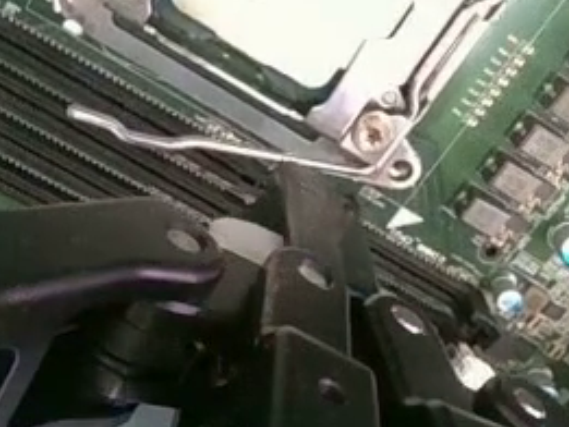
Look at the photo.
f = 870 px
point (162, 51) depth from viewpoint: 19.1 cm
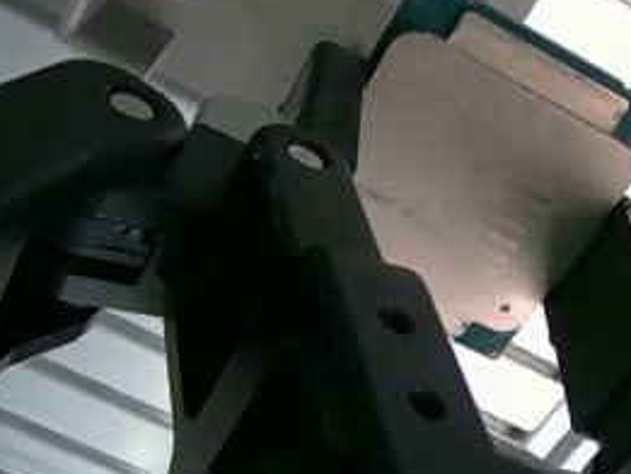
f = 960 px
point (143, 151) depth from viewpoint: 10.2 cm
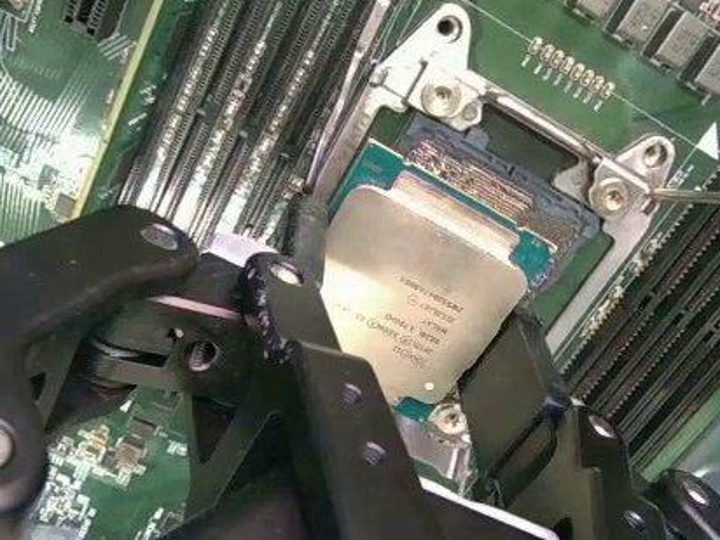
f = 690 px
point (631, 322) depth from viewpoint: 17.8 cm
